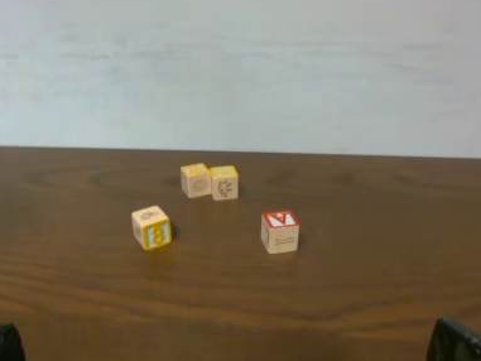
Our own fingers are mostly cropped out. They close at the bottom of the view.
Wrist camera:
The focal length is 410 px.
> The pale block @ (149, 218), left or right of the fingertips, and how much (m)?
0.068 to the left
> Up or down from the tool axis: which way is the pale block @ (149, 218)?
down
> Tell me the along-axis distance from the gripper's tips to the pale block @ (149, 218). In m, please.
0.285
